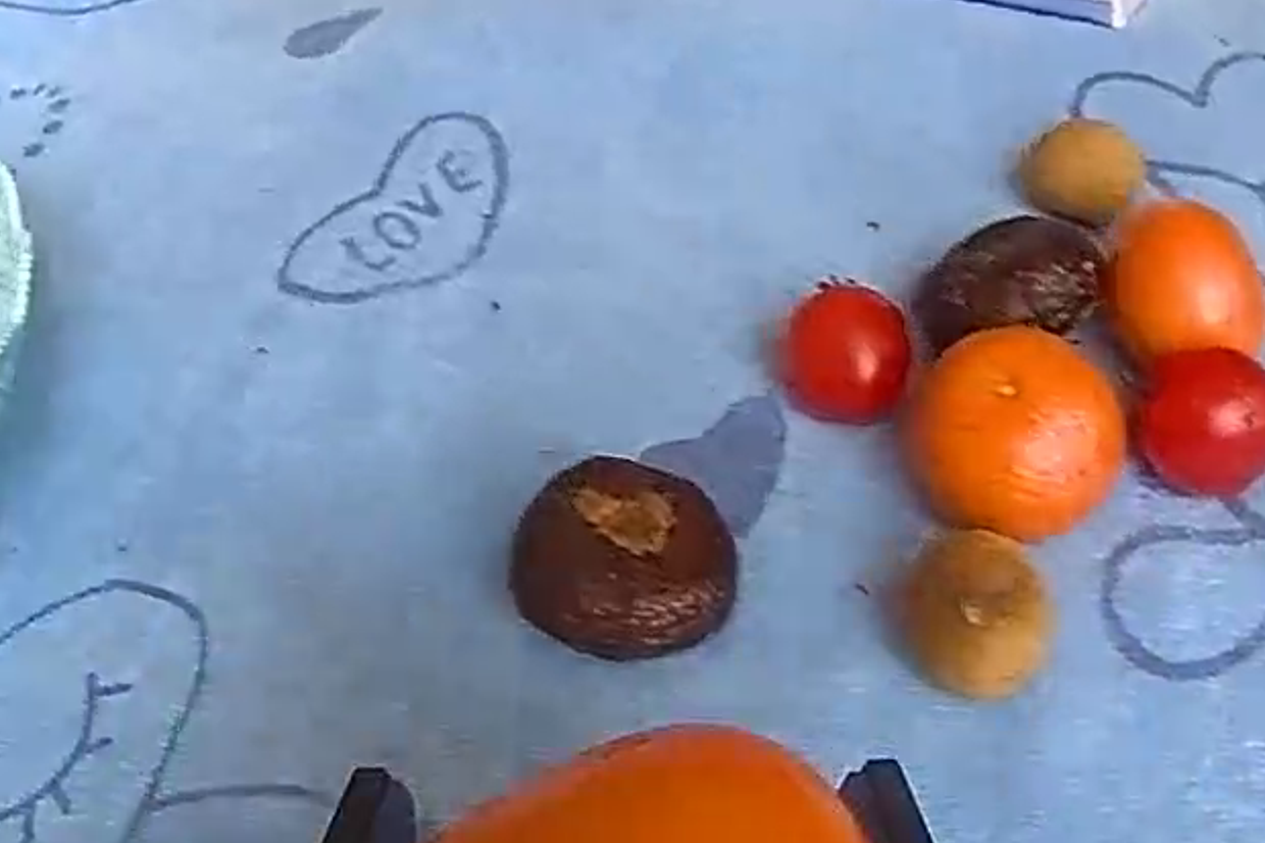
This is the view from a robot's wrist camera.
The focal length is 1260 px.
With col = 1 - int(2 * x / width), which index would the mandarin @ <1017, 433> get, column 1 or column 0?
A. column 1
B. column 0
Answer: B
Suppose the image is rotated 180 degrees. Which of the dark round fruit @ <1010, 280> or the mandarin @ <1017, 433> would end up nearer the top edge?
A. the mandarin
B. the dark round fruit
Answer: A
A person facing toward the camera: which side of the mandarin @ <1017, 433> is the dark brown fruit @ <623, 556> on for them, right or left?
A. left
B. right
Answer: B
